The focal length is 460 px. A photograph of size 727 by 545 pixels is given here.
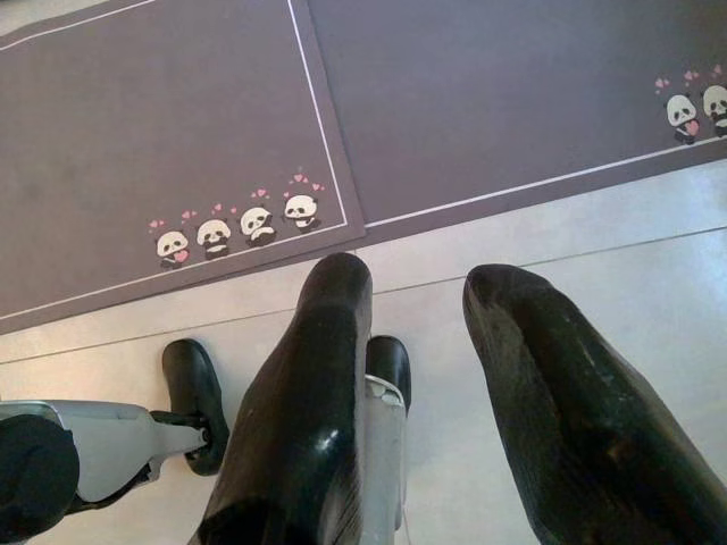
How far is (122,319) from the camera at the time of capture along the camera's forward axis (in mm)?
671

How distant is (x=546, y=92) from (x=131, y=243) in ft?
2.076

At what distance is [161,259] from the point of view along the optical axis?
66.7 cm

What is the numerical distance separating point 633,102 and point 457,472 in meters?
0.562

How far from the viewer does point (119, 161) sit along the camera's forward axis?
0.681m

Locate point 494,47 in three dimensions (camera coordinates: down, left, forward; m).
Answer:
(-0.309, -0.184, 0.638)

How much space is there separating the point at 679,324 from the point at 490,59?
0.443 meters

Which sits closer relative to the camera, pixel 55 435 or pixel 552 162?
pixel 55 435

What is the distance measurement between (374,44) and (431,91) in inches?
4.21

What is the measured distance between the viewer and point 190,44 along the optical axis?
679mm

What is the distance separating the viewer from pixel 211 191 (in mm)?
663

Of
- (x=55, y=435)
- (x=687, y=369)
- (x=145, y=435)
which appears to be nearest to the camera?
(x=55, y=435)

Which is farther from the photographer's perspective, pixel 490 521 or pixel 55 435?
pixel 490 521

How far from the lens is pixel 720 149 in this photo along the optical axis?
0.611m

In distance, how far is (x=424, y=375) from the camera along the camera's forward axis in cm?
63.5

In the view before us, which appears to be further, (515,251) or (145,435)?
(515,251)

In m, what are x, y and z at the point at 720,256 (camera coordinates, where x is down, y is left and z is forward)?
(-0.016, -0.478, 0.609)

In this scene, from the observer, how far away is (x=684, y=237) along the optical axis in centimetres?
61.3

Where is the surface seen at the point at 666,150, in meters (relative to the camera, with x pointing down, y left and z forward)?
(-0.159, -0.410, 0.615)

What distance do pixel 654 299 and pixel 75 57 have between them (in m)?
0.917

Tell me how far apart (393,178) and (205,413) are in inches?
16.25

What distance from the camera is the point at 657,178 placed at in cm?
61.7

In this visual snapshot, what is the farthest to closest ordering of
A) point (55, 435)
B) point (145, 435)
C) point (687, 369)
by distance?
point (687, 369), point (145, 435), point (55, 435)
